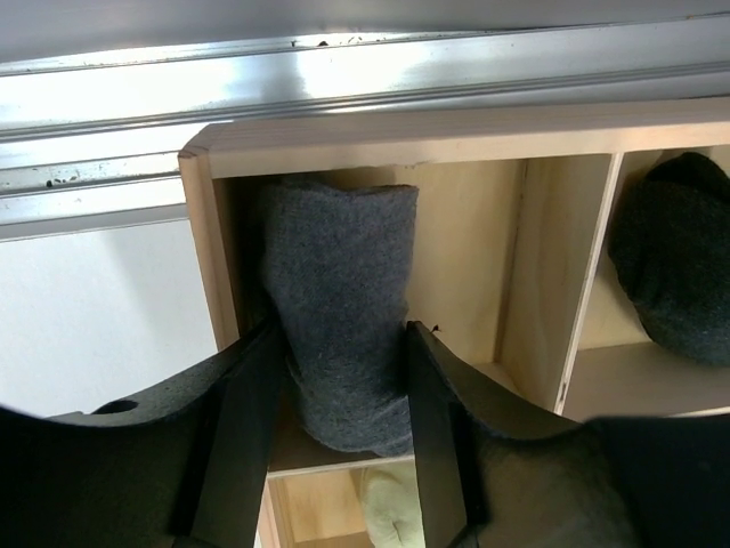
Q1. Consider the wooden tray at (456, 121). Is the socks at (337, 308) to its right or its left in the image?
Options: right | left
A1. left

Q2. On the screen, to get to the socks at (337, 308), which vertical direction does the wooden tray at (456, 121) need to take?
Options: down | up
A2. down

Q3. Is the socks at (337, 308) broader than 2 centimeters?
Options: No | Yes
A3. Yes

